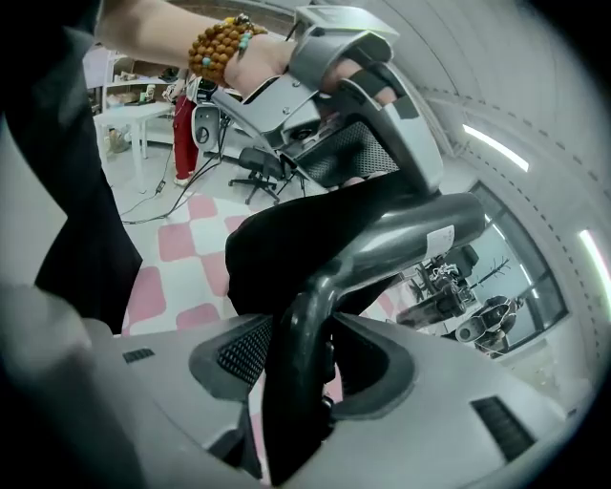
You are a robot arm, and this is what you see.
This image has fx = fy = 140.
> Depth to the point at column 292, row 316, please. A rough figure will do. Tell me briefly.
The point at column 292, row 316 sits about 10 centimetres away.
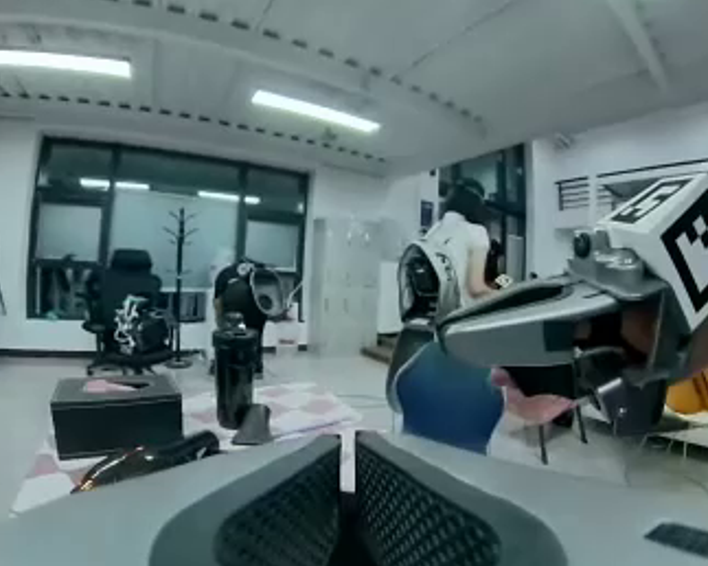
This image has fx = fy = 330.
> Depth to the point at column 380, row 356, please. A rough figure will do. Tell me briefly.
The point at column 380, row 356 sits about 412 centimetres away.
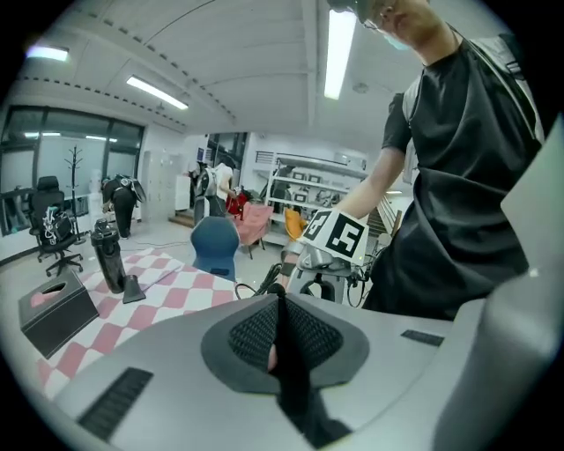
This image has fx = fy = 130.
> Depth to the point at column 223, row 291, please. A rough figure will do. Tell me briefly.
The point at column 223, row 291 sits about 40 centimetres away.
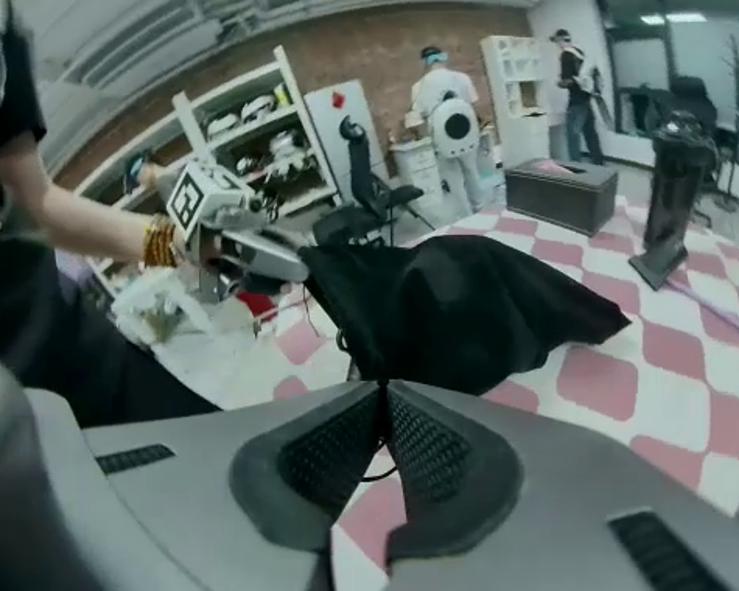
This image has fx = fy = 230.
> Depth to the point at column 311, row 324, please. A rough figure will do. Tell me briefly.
The point at column 311, row 324 sits about 39 centimetres away.
